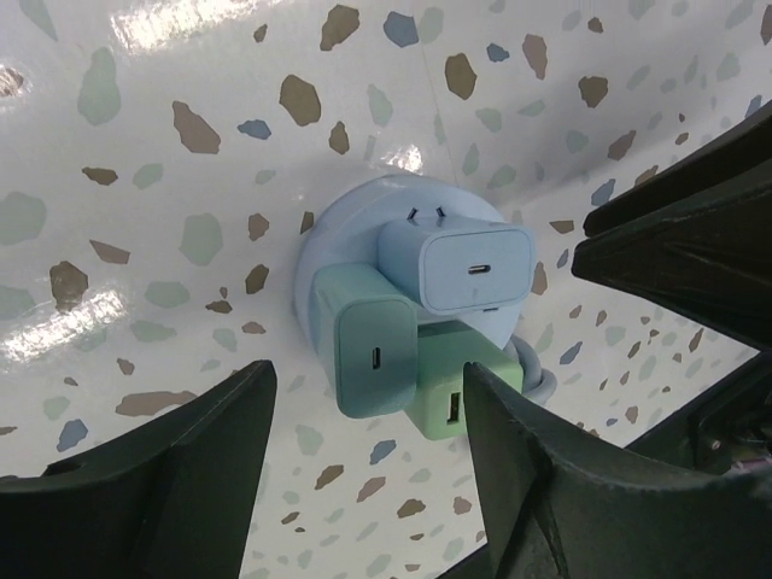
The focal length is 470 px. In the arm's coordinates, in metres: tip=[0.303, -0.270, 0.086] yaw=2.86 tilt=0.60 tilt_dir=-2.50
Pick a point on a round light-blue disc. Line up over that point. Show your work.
Round light-blue disc: pixel (350, 217)
Going straight down, the gripper lands at: (365, 368)
Gap right in the image ≈ 0.011 m, ignoring height (the point only appears left of the landing spot because of the viewpoint)
Gap up in the image ≈ 0.038 m
Image right, in the arm's axes = (cos(yaw), sin(yaw)) = (cos(2.86), sin(2.86)) = (-0.961, 0.278)
Image up, in the arm's axes = (-sin(yaw), cos(yaw)) = (-0.278, -0.961)
Move = gap right × image right + gap up × image up = 0.011 × (-0.961, 0.278) + 0.038 × (-0.278, -0.961) = (-0.021, -0.033) m
Goal = tip + move = (0.303, -0.270) + (-0.021, -0.033) = (0.282, -0.303) m
Distance to move = √((-0.021)² + (-0.033)²) = 0.039 m
Lined up before the move (within 0.02 m)? 0.039 ≥ 0.02, so no
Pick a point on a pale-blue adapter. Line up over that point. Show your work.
Pale-blue adapter: pixel (465, 265)
Going straight down, the gripper lands at: (365, 368)
Gap right in the image ≈ 0.034 m
Gap up in the image ≈ 0.031 m
Image right, in the arm's axes = (cos(yaw), sin(yaw)) = (cos(2.86), sin(2.86)) = (-0.961, 0.278)
Image up, in the arm's axes = (-sin(yaw), cos(yaw)) = (-0.278, -0.961)
Move = gap right × image right + gap up × image up = 0.034 × (-0.961, 0.278) + 0.031 × (-0.278, -0.961) = (-0.041, -0.020) m
Goal = tip + move = (0.303, -0.270) + (-0.041, -0.020) = (0.262, -0.290) m
Distance to move = √((-0.041)² + (-0.020)²) = 0.046 m
Lined up before the move (within 0.02 m)? 0.046 ≥ 0.02, so no
